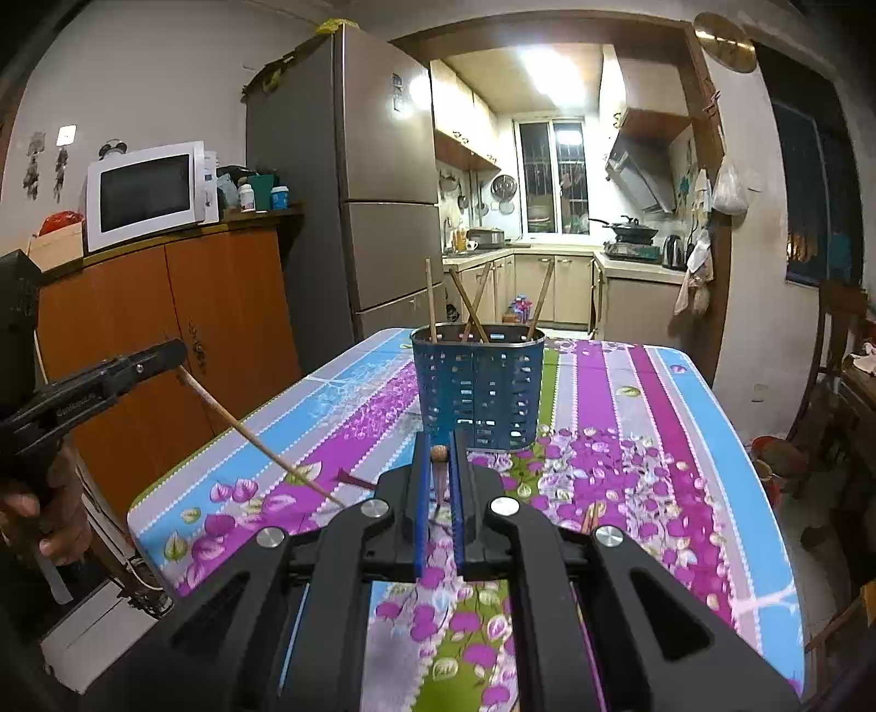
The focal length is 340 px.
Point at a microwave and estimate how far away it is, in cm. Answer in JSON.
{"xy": [178, 191], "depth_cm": 58.3}
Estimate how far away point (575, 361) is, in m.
0.629
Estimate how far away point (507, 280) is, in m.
2.864
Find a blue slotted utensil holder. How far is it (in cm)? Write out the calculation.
Position in the image: (485, 389)
Opposite edges: (418, 386), (540, 387)
Apparent size = √((540 - 418)² + (387 - 386)²) = 122 px
Actual size ≈ 14.2 cm
Distance = focal length · actual size / apparent size = 340 · 14.2 / 122 = 39.6 cm
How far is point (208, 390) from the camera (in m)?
0.796
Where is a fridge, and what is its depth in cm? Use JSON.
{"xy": [342, 129], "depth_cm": 81.7}
